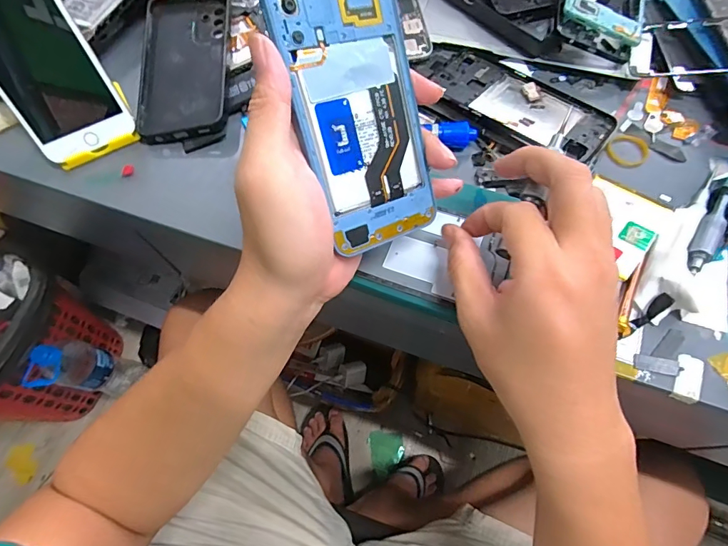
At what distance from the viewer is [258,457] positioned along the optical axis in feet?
1.66

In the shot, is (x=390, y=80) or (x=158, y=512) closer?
(x=390, y=80)

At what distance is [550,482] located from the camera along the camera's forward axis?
0.759ft

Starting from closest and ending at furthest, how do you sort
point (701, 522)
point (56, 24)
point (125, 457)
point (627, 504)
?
point (627, 504)
point (125, 457)
point (56, 24)
point (701, 522)

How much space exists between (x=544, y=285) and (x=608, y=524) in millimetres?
137

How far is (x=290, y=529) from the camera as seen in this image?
1.504 ft

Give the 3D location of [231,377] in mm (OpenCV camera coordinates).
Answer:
(-83, 66, 270)

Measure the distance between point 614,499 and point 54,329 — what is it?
931 mm

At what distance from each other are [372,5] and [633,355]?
0.27 m

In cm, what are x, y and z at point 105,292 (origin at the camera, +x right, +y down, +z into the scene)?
(-61.3, 4.5, 103.0)

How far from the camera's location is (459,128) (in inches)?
13.71

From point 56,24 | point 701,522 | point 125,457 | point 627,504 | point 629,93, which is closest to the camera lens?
point 627,504

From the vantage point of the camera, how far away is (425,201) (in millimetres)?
273

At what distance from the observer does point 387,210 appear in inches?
10.27

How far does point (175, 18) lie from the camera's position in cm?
41.9

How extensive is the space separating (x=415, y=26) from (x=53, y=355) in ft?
2.57

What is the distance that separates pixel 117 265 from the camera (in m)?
0.99

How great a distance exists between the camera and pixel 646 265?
0.984ft

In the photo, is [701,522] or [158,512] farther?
[701,522]

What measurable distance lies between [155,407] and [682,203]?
1.336 feet

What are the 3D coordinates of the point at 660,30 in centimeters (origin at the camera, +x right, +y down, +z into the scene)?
(27.4, -22.4, 39.0)

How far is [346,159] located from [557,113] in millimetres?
226

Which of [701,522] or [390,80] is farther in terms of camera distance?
[701,522]
